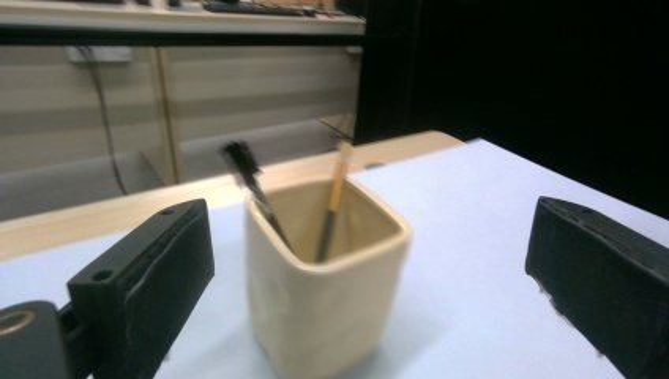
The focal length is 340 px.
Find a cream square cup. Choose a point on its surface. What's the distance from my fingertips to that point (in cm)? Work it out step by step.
Where the fingertips would meet: pixel (364, 212), depth ≈ 11.4 cm
Cream square cup: pixel (319, 303), depth ≈ 17.6 cm
Forward = object depth - fingertip depth = 17.6 - 11.4 = 6.2 cm
Right of the fingertips ≈ -1.8 cm
Down from the fingertips ≈ 5.1 cm
Distance = √(forward² + right² + down²) = √(6.2² + (-1.8)² + 5.1²) = 8.2 cm
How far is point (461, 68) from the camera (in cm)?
128.6
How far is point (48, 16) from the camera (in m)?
0.933
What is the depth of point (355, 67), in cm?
182.3
